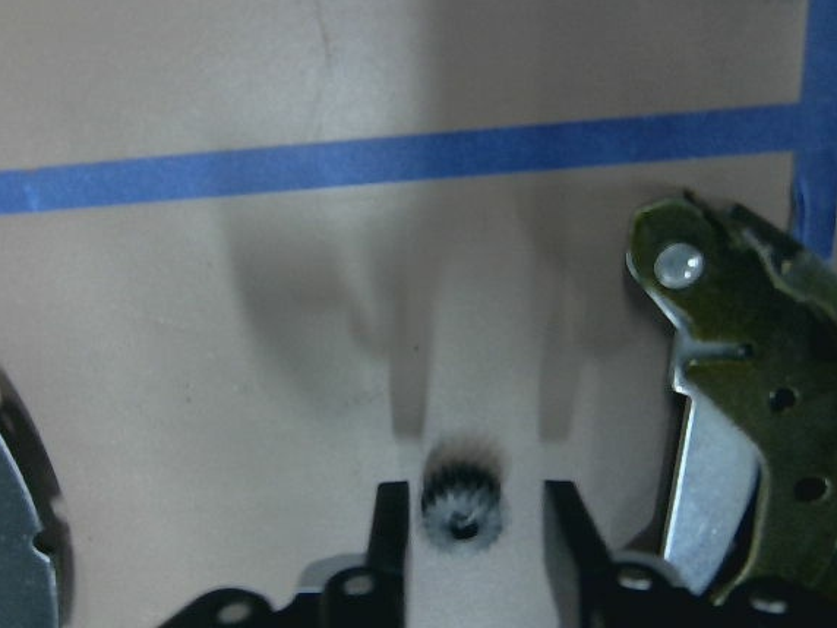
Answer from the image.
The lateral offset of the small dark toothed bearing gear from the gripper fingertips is 0.002 m left.
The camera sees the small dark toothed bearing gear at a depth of 0.175 m.
